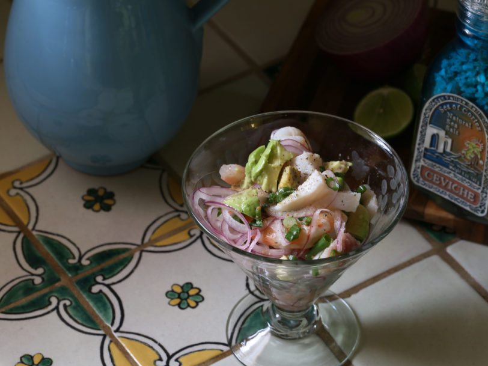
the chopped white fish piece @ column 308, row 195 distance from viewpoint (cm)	57
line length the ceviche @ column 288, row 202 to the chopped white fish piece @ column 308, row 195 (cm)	1
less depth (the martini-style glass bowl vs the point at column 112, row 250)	martini-style glass bowl
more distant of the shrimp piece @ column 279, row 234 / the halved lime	halved lime
